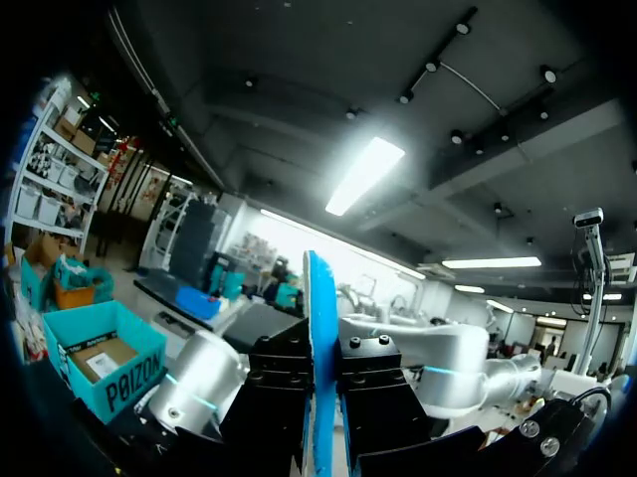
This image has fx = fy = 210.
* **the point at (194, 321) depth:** 1.23 m.
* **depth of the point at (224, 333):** 1.17 m.
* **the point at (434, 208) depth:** 2.95 m.
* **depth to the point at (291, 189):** 4.36 m.
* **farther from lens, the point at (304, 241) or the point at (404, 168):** The point at (304, 241).
